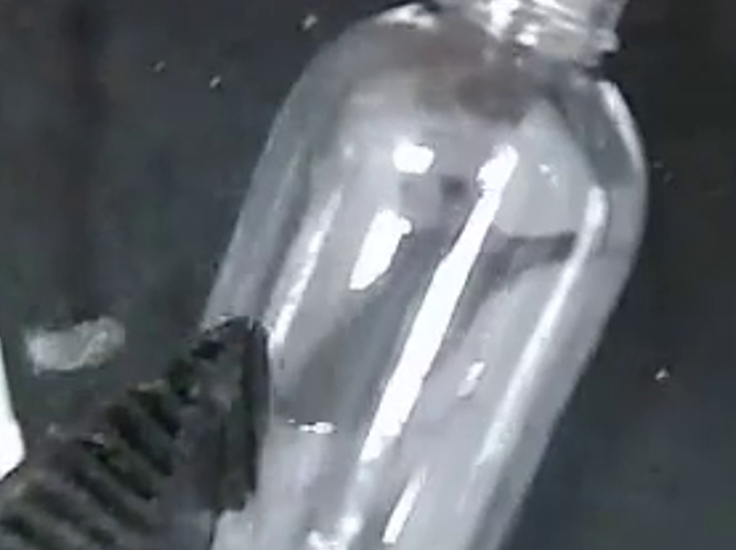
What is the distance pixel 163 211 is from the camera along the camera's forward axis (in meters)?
0.158

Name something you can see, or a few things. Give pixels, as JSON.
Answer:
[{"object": "uncapped clear bottle", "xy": [421, 370]}]

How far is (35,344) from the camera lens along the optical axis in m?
0.166

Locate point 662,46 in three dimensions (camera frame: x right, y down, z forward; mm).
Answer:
(36, -28, 145)

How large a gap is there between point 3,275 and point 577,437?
8.1 centimetres

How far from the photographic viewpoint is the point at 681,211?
0.501ft

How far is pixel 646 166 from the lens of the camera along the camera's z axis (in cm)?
15.1

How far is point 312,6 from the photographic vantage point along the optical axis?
5.75 inches

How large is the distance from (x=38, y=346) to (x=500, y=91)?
8.1 cm

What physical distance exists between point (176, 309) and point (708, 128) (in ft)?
0.238

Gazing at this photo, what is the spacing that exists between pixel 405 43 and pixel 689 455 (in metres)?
0.078

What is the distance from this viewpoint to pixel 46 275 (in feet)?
0.534

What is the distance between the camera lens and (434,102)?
11.6cm

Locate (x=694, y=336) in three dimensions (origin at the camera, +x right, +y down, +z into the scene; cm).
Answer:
(4.3, 0.8, 15.9)

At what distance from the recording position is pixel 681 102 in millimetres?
148
